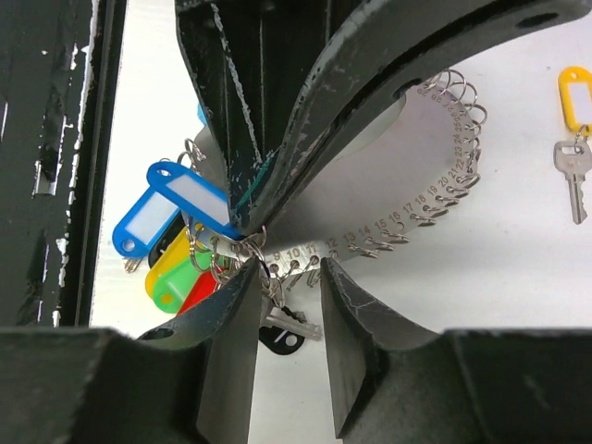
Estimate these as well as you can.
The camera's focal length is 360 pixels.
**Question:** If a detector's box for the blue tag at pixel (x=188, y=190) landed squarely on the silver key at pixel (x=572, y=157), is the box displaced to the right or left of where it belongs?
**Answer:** right

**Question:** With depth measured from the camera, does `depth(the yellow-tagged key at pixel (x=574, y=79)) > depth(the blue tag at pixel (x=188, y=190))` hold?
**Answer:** yes

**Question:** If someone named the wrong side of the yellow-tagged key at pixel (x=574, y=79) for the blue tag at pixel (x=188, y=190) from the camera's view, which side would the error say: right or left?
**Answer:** right

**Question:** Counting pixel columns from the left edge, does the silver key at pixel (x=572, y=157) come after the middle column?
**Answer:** yes

